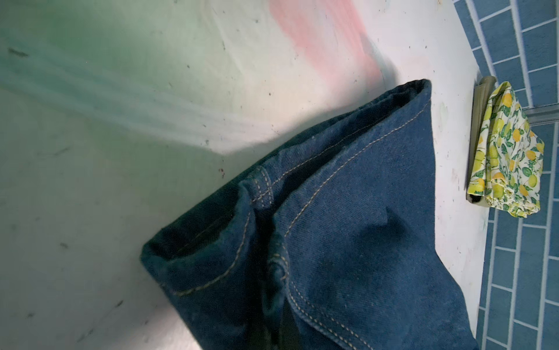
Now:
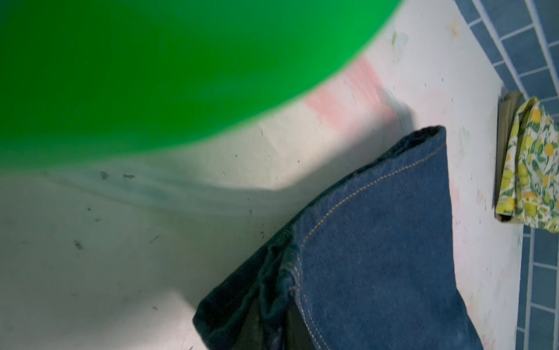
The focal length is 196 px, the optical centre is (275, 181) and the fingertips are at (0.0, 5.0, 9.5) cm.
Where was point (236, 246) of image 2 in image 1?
[187, 181]
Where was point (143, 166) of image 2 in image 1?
[43, 45]
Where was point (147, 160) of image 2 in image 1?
[51, 39]
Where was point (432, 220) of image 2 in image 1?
[417, 179]
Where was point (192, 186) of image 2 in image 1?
[121, 90]
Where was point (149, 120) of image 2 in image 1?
out of view
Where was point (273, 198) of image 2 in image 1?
[237, 131]
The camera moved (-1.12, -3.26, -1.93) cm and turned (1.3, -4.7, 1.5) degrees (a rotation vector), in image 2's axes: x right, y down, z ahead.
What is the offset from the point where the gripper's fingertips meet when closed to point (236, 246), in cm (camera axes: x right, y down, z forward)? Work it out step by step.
Match in image 1: (187, 181)
Lens distortion: small, but non-square pixels can throw off triangulation
Depth ≈ 11.5 cm
Right of the camera ≈ -2.3 cm
Down from the camera ≈ 3.6 cm
From the fingertips = (right, down, depth) - fingertips = (-2.3, 3.6, 11.5) - (0.0, 5.0, 9.5) = (-2.3, -1.4, 2.0) cm
If I closed now, would that point be between the fingertips? no
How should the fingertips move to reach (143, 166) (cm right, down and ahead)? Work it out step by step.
Match in image 1: (43, 45)
Lens distortion: small
Corrected for the turn = (43, 45) rotated by (-1.3, 4.7, -1.5) degrees = (78, 68)
Disparity in y = 68 - 166 = -98 px
Pixels from centre = 68 - 181 = -113 px
Depth = (focal length × move down - pixels from centre × move ahead) / disparity = (196 × (-3.26) - (-113) × (-1.93)) / (-98) = (-638.96 - 218.09) / (-98) = -857.05 / (-98) = 8.7 cm
Right of the camera = (x - centre x) × depth / focal length = (143 - 275) × 8.7 / 196 = -5.9 cm
Down from the camera = (y - centre y) × depth / focal length = (166 - 181) × 8.7 / 196 = -0.7 cm
From the fingertips = (right, down, depth) - fingertips = (-5.9, -0.7, 8.7) - (0.0, 5.0, 9.5) = (-5.9, -5.7, -0.8) cm
If I closed now, would that point be between the fingertips? no
